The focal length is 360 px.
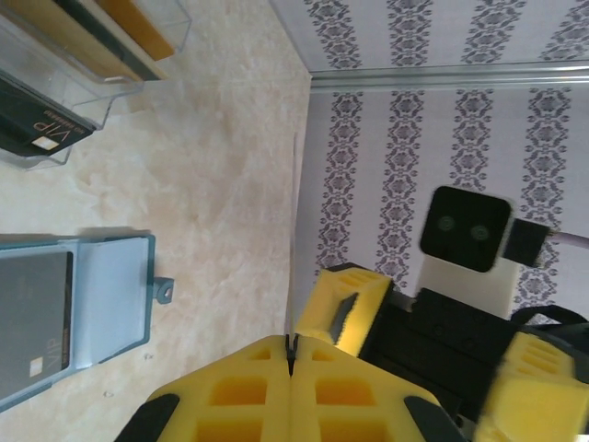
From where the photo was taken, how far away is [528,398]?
0.362 feet

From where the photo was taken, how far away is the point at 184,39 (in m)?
0.366

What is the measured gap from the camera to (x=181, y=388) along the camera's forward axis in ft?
0.214

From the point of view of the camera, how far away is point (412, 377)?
0.190 m

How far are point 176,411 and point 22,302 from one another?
0.222 metres

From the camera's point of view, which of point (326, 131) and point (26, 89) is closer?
point (26, 89)

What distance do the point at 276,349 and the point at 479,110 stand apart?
0.815 m

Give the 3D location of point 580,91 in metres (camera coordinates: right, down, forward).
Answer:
(0.558, -0.253, 0.685)

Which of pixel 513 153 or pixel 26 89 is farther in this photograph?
pixel 513 153

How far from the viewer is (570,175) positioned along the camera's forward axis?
67.9 centimetres

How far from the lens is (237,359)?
7.7cm

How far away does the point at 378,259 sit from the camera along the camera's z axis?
77.7cm

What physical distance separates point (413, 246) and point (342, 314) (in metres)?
0.655

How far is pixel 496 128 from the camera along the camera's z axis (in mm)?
729

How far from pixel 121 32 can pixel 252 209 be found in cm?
40.3

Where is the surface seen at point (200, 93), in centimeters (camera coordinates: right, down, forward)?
(-9.8, -14.5, 40.1)

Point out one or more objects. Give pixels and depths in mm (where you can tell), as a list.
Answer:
- clear plastic stand [83,83]
- black VIP card [37,129]: 197 mm
- orange-gold card [138,23]: 176 mm

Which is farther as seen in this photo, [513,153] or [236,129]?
[513,153]
